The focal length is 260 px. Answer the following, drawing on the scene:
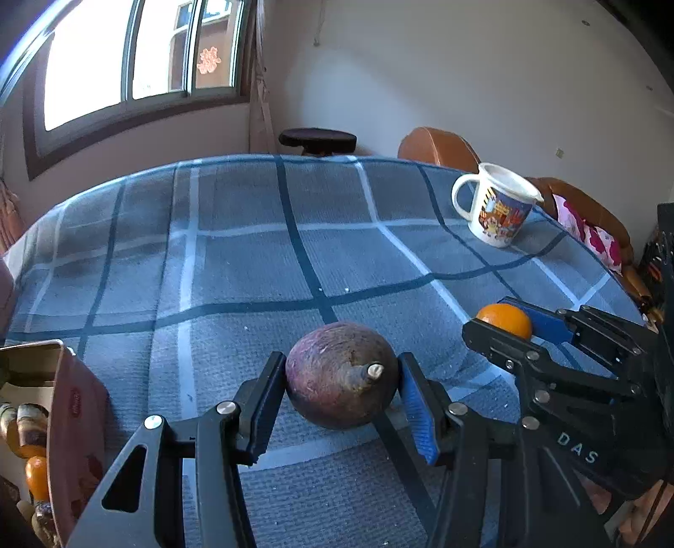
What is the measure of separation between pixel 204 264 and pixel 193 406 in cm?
12.2

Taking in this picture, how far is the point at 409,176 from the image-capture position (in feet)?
1.091

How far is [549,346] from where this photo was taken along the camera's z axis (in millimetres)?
186

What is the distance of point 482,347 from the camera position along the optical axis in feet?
0.408

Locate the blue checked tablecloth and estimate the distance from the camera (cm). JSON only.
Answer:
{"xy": [252, 261], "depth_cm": 21.5}

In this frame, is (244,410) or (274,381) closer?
(244,410)

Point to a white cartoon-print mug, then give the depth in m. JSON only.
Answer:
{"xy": [495, 207], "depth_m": 0.280}

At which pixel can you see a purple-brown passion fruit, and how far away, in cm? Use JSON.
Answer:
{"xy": [341, 374], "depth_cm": 9.1}

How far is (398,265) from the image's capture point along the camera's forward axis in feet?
0.790

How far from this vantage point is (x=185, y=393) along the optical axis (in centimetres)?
12.4

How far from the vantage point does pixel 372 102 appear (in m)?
1.846

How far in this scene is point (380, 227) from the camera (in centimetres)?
29.3

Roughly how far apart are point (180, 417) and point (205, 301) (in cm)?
8.7

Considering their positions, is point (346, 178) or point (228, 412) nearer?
point (228, 412)

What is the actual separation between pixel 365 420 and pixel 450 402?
1.41 inches

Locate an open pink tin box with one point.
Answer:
(73, 413)

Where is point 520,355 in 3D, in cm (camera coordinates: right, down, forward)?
(8.7, 3.1, 9.9)

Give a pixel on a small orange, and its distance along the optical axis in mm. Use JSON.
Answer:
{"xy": [504, 320], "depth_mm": 126}

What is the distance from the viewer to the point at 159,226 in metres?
0.220

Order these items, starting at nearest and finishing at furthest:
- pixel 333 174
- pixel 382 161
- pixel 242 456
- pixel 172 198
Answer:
pixel 242 456 → pixel 172 198 → pixel 333 174 → pixel 382 161

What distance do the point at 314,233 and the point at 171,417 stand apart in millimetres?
212

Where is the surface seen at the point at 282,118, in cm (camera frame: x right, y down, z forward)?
(-54.0, -164.3, 203.9)
